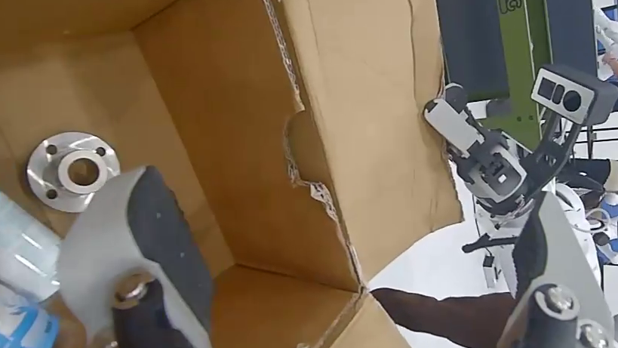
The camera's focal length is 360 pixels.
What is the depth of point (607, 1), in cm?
464.5
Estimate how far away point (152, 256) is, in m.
0.083
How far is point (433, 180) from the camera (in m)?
0.322
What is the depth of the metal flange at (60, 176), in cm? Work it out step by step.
True size: about 5.6 cm
Edges: (39, 199), (99, 137)
Size in pixels = sqrt((99 - 39)^2 + (199 - 137)^2) = 86 px
Depth = focal length * true size / size in pixels = 360 * 5.6 / 86 = 23.4 cm
